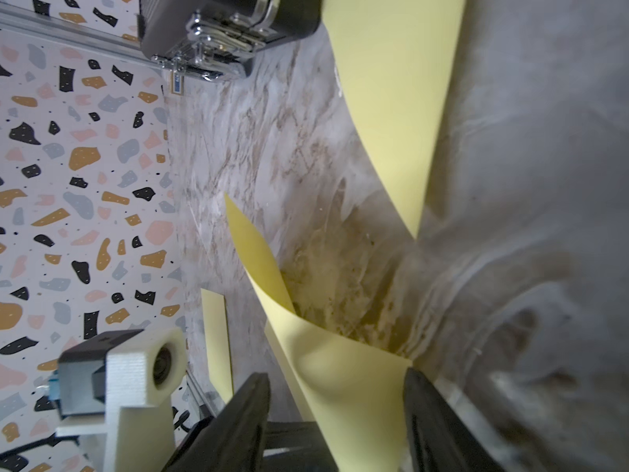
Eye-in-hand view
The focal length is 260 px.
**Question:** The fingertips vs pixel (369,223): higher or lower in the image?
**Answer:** lower

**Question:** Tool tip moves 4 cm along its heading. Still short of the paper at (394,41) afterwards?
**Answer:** yes

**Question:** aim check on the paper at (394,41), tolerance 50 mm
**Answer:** no

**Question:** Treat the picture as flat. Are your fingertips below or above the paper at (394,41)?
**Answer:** below

